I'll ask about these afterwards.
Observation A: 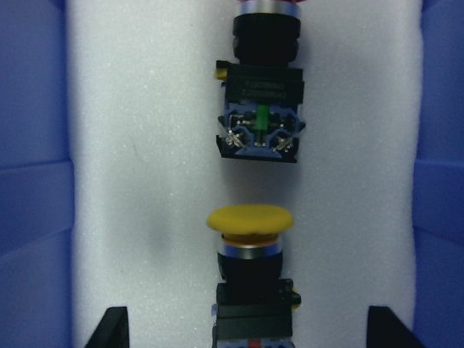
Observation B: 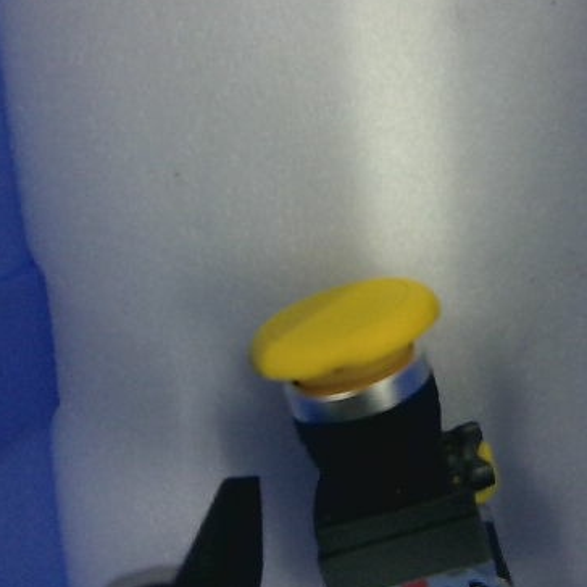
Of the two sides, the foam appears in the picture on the right.
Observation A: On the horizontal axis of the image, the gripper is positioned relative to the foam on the right.
